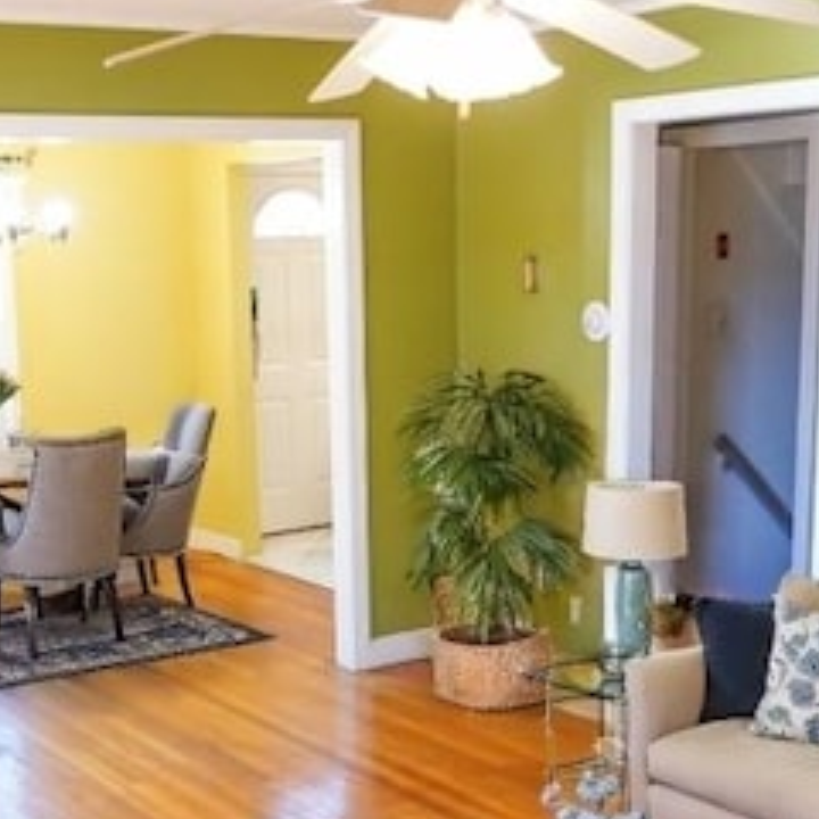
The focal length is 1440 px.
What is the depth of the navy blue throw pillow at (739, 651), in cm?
413.3
